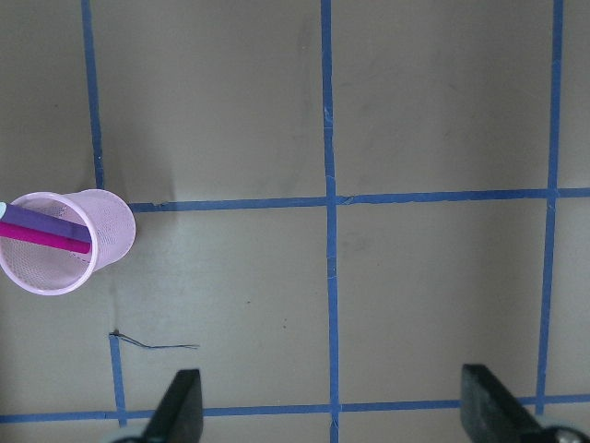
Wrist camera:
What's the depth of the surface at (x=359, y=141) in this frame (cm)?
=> Its depth is about 45.2 centimeters.
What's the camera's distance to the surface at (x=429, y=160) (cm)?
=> The surface at (x=429, y=160) sits about 45.5 centimeters away.
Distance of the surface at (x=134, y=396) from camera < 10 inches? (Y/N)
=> N
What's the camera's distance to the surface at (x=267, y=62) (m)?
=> Roughly 0.441 meters from the viewpoint.
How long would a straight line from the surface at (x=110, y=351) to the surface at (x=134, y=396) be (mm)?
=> Roughly 60 millimeters in a straight line.
